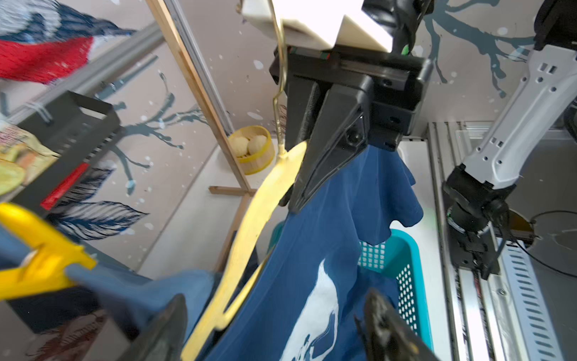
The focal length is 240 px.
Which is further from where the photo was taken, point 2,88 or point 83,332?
point 83,332

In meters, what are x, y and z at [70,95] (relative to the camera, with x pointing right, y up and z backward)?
(-0.437, 0.160, -0.438)

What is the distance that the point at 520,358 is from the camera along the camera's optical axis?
40.6cm

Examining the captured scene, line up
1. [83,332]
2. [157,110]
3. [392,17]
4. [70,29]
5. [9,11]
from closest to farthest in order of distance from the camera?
[392,17], [9,11], [70,29], [83,332], [157,110]

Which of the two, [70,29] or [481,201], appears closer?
[481,201]

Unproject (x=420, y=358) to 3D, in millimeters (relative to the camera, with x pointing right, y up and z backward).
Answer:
(33, -42, -66)

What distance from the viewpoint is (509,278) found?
471 millimetres

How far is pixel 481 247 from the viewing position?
496mm

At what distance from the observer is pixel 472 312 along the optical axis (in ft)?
1.48

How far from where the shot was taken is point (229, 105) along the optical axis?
909 millimetres

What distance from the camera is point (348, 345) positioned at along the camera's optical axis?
414 millimetres

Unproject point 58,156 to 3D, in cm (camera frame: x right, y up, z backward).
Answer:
(-36.0, 3.5, -34.5)

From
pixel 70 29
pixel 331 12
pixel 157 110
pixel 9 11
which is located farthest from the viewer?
pixel 157 110

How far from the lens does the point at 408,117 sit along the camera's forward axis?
0.513 feet

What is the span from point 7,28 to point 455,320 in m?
0.94

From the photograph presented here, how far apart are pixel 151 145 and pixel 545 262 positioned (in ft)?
3.11

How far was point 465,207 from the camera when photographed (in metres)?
0.47

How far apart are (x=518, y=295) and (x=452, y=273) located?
0.09 meters

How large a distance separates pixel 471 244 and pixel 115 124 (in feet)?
2.37

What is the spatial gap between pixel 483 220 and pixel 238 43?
0.74 metres

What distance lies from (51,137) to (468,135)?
3.236 feet

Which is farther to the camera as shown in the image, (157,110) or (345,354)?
(157,110)

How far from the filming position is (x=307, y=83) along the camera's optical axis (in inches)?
5.97
